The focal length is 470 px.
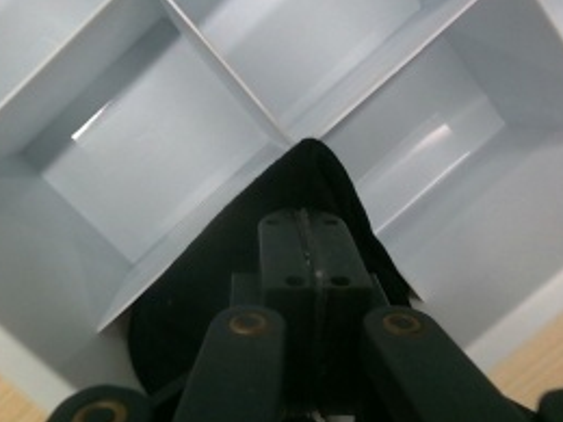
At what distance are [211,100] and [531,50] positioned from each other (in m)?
0.10

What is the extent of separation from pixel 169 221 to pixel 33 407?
0.316ft

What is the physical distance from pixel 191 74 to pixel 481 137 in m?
0.11

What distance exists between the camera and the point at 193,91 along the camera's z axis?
0.17 metres

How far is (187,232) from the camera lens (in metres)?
0.16

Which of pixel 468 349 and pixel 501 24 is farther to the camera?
pixel 501 24

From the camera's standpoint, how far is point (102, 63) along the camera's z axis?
0.491 ft

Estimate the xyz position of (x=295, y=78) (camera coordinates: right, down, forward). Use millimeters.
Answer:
(5, -47, 170)

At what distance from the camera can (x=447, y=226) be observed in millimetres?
162

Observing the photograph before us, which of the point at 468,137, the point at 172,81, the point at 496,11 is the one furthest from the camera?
the point at 468,137

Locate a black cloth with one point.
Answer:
[204, 280]

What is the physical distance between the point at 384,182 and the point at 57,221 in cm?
11.9

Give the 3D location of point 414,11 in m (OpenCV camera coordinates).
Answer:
(0.047, -0.071, 0.172)

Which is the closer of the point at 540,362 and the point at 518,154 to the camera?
the point at 518,154

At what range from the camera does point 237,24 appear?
0.16 meters

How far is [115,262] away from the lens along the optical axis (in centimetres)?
16.5

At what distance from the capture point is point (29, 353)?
9.9cm

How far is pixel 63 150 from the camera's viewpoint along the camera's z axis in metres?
0.16
